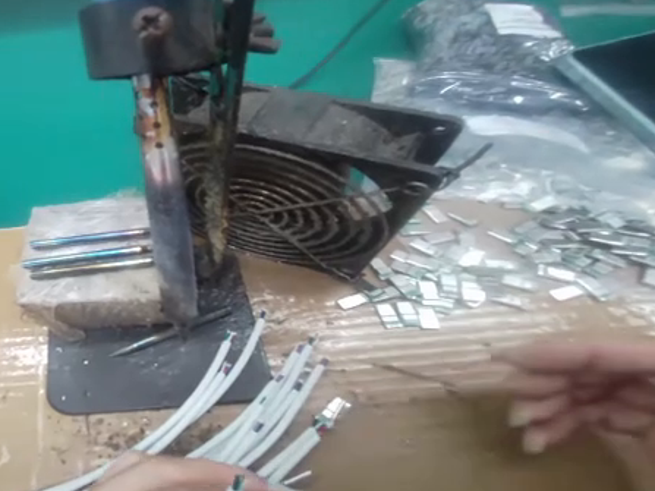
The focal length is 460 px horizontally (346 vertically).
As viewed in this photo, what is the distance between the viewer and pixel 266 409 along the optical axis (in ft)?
0.727

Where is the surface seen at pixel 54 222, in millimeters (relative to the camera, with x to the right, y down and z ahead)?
(-129, -13, 203)

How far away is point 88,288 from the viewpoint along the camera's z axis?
18.7 cm

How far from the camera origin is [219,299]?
0.253m

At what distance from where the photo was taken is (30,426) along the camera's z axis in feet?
0.646

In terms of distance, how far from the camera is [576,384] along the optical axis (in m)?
0.220

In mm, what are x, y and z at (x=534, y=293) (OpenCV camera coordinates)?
(94, 30, 297)

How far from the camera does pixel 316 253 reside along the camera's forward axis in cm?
25.4

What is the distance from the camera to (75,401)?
207 millimetres

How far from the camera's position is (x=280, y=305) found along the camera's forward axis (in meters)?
0.263

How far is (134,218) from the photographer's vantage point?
212 millimetres

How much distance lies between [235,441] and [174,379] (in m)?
0.043

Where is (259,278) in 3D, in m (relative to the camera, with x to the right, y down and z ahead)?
(-0.036, 0.025, 0.269)
